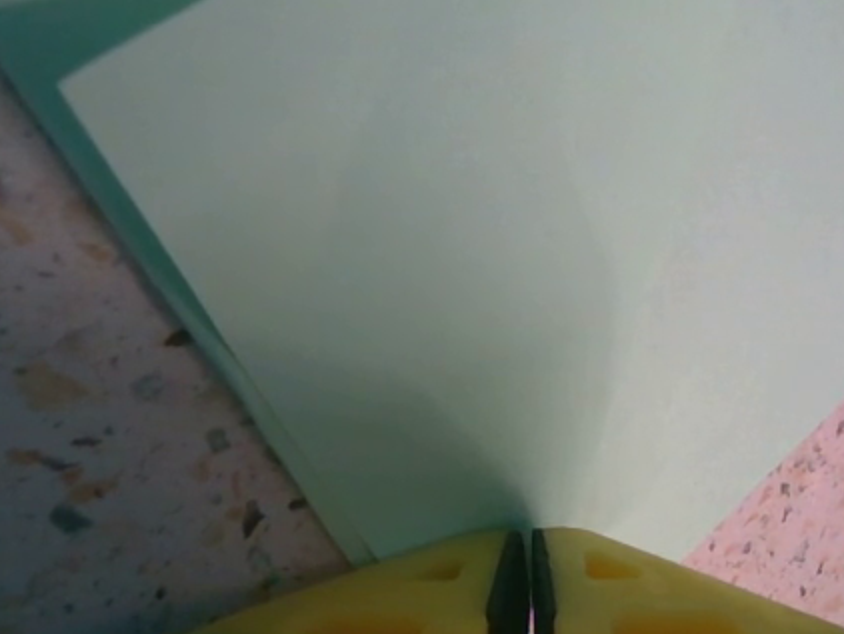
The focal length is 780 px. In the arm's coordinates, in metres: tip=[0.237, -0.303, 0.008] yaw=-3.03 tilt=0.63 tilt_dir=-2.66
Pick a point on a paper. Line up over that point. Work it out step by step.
Paper: pixel (517, 179)
Going straight down, the gripper lands at: (520, 565)
Offset right in the picture: about -0.001 m
Offset up in the picture: about 0.045 m
Picture right, in the arm's axes = (cos(yaw), sin(yaw)) = (cos(-3.03), sin(-3.03)) = (-0.994, -0.111)
Picture up, in the arm's axes = (-sin(yaw), cos(yaw)) = (0.111, -0.994)
Move = offset right * picture right + offset up * picture up = -0.001 * (-0.994, -0.111) + 0.045 * (0.111, -0.994) = (0.006, -0.045) m
Goal = tip + move = (0.237, -0.303) + (0.006, -0.045) = (0.243, -0.348) m
Distance to move = sqrt(0.006^2 + (-0.045)^2) = 0.045 m
Lined up before moving (within 0.02 m)? 0.045 >= 0.02, so no
